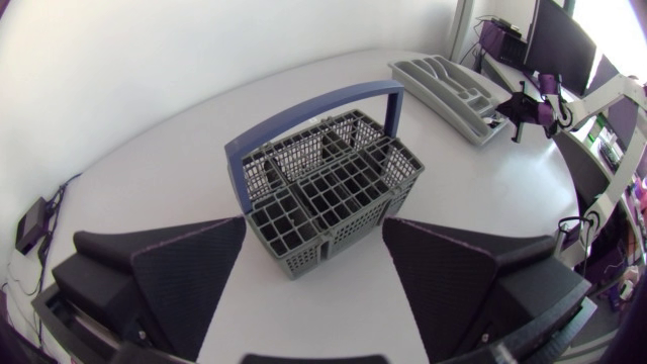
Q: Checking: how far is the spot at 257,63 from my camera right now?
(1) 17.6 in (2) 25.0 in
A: (2) 25.0 in
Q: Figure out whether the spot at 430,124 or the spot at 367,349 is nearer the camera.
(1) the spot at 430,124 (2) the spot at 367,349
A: (2) the spot at 367,349
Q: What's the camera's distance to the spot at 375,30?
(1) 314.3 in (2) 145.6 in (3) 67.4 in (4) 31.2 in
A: (4) 31.2 in
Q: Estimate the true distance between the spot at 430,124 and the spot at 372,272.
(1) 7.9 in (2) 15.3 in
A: (2) 15.3 in
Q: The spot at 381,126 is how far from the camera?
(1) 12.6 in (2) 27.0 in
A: (1) 12.6 in
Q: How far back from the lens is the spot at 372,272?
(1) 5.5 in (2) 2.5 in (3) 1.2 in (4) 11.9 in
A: (4) 11.9 in
